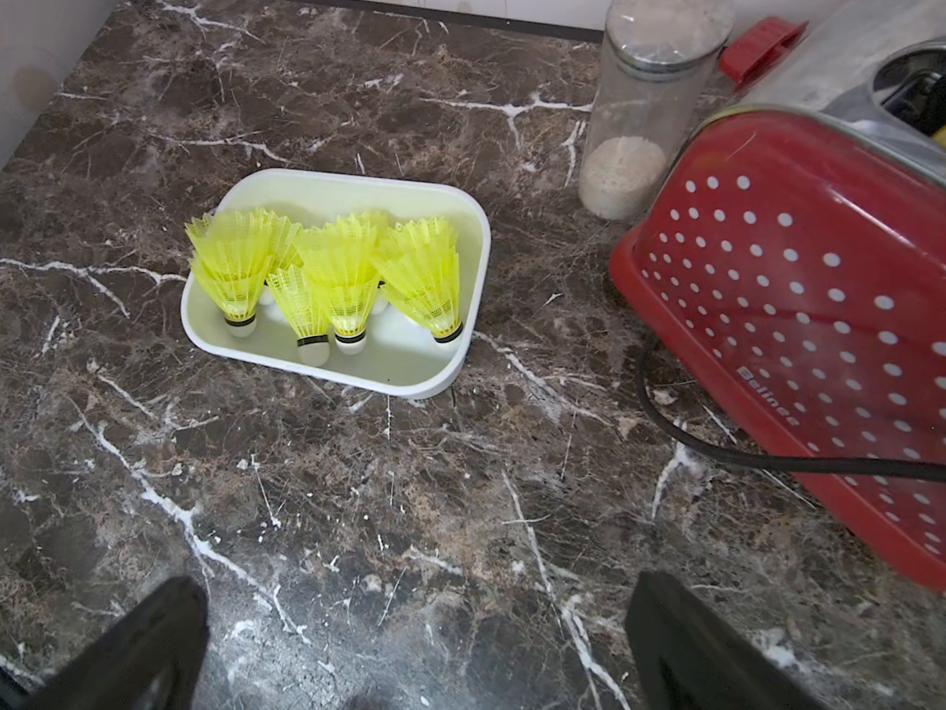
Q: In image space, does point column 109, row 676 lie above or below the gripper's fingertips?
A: below
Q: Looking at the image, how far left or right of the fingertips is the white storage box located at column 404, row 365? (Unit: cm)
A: 1.4 cm left
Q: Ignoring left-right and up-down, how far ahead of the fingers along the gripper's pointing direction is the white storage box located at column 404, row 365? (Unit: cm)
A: 27.5 cm
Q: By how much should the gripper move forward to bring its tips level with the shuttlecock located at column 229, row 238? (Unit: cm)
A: 31.0 cm
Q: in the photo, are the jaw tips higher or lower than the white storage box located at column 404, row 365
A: lower
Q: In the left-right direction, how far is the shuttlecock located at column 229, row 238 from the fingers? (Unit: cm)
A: 16.1 cm left
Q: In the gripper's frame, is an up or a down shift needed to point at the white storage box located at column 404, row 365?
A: down
